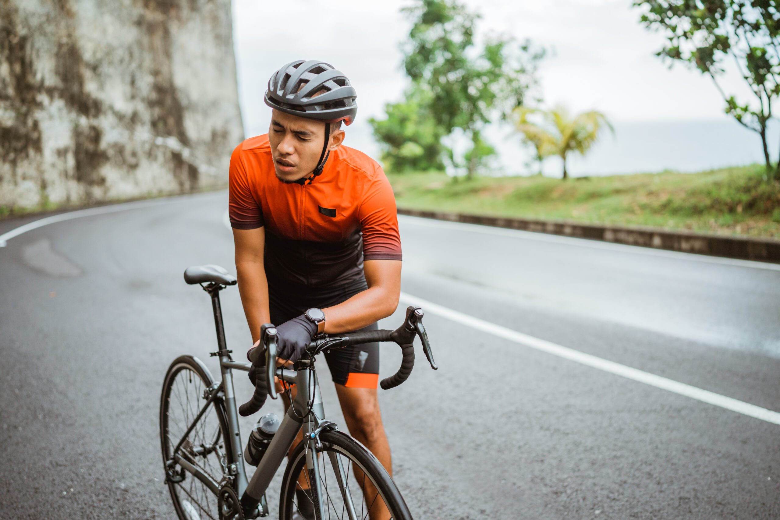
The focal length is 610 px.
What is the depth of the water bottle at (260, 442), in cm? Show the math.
Edges: (273, 413), (247, 462)
True size ~ 21.9 cm
Apparent size = sqrt((273 - 247)**2 + (462 - 413)**2) = 55 px
Distance = focal length * true size / apparent size = 610 * 21.9 / 55 = 242.9 cm
